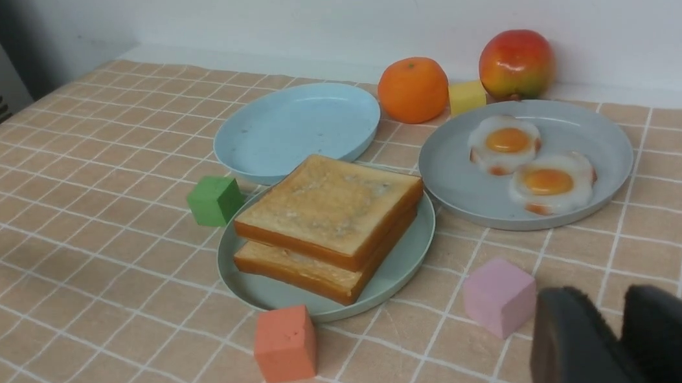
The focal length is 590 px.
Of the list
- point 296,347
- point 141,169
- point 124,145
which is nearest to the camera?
point 296,347

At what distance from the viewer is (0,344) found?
51.0 cm

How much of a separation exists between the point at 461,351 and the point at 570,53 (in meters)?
0.38

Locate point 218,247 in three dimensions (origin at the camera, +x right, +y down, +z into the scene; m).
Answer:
(-0.113, 0.052, 0.551)

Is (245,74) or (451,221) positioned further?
(245,74)

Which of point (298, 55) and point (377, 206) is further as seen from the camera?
point (298, 55)

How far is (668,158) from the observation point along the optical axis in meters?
0.51

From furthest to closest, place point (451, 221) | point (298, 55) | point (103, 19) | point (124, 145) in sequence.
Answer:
point (103, 19)
point (298, 55)
point (124, 145)
point (451, 221)

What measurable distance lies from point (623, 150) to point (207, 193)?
38.2 centimetres

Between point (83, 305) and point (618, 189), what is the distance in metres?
0.47

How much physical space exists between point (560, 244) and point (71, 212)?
1.665ft

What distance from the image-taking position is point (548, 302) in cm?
10.1

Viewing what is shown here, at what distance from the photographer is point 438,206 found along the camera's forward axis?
527mm

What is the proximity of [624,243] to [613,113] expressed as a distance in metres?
0.19

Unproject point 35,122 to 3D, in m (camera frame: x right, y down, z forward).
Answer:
(-0.444, -0.101, 0.880)

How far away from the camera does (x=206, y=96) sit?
0.83 metres

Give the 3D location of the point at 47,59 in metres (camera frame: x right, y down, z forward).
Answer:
(-0.598, -0.270, 1.232)

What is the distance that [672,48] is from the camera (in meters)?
0.57

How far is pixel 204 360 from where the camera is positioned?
0.45 meters

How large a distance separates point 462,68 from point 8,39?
102.5 centimetres

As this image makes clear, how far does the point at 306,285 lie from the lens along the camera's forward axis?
47.3 centimetres

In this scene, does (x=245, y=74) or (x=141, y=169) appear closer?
(x=141, y=169)

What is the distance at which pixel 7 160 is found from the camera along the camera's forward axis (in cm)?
79.5
